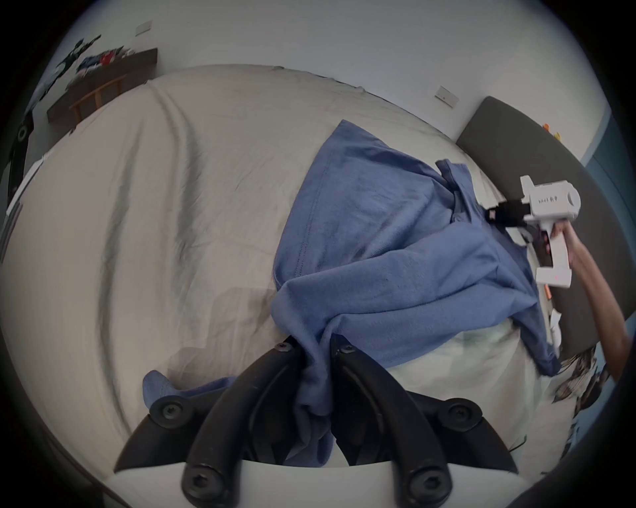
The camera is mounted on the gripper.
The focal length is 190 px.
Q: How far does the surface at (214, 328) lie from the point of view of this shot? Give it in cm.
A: Roughly 9.4 centimetres
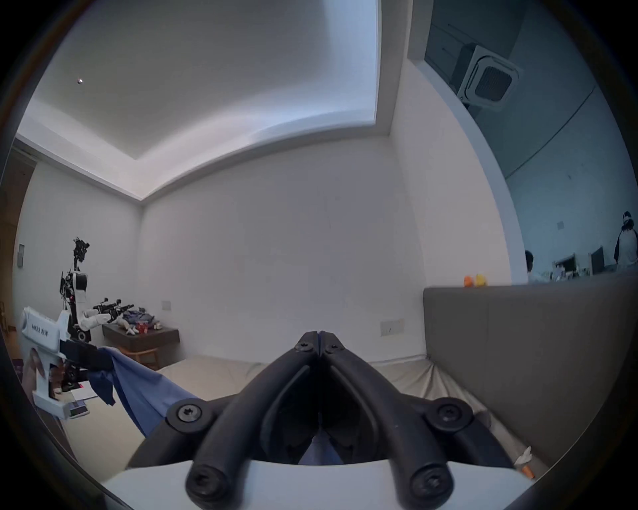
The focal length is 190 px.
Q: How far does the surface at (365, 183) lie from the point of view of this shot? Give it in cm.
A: Roughly 144.8 centimetres
